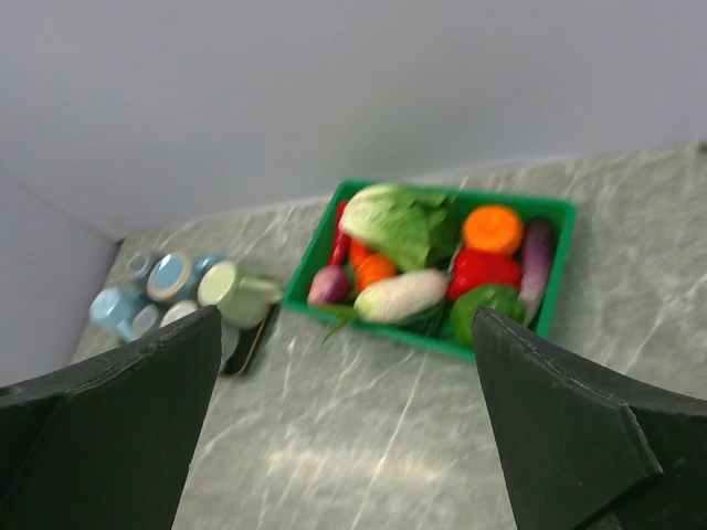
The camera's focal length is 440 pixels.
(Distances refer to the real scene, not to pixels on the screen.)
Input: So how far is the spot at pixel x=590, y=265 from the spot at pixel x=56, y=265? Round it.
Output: I get 99 cm.
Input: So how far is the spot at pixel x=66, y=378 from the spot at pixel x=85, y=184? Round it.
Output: I get 93 cm.
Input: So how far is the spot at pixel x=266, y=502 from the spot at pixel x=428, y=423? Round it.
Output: I get 24 cm.
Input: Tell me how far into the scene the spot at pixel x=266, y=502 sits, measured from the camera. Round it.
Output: The spot at pixel x=266, y=502 sits about 57 cm away.
